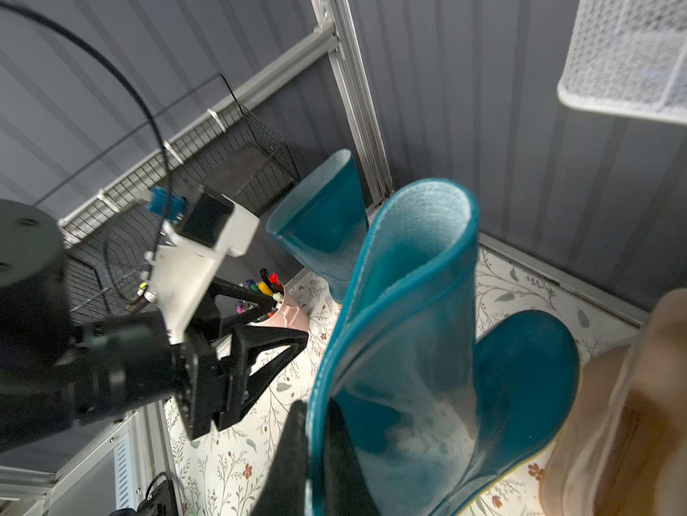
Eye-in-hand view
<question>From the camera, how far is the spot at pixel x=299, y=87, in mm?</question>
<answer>About 553 mm.</answer>
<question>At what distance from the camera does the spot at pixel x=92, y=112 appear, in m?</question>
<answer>About 0.384 m.</answer>
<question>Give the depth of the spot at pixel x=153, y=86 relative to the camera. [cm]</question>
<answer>About 41.6 cm.</answer>
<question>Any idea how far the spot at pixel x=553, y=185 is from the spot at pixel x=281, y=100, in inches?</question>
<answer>About 18.6 in.</answer>
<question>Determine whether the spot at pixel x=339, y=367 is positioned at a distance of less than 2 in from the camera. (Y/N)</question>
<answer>N.</answer>
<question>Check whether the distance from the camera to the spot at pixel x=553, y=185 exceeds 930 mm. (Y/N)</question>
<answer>N.</answer>
